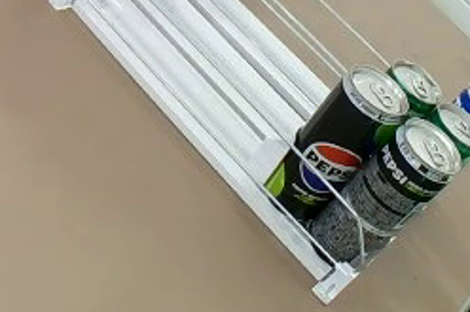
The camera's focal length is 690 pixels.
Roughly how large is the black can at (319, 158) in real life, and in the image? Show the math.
True size ~ 13.4 cm
Edge pixels: (281, 202), (391, 80)
Size in the image = sqrt((391 - 281)**2 + (202 - 80)**2) = 164 px
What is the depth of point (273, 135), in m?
0.64
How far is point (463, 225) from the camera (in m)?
0.74
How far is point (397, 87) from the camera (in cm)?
52.7
